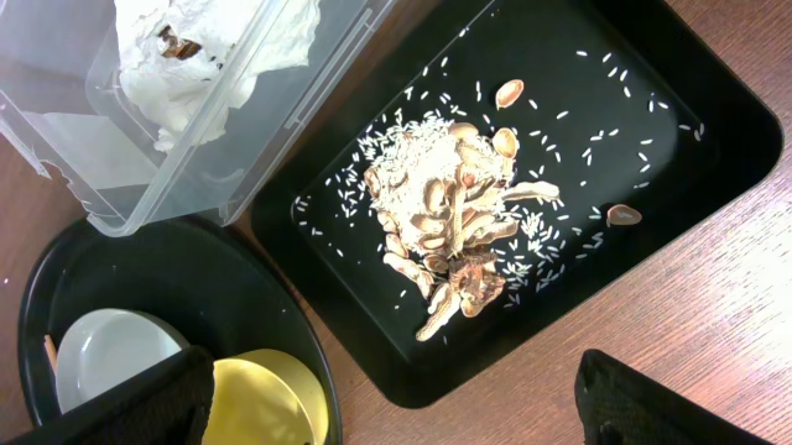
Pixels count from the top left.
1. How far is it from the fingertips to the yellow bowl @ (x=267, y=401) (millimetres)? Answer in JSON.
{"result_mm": 279}
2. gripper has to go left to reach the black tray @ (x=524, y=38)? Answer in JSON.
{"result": false}
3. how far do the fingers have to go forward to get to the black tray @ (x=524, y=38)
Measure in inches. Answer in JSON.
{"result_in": 8}
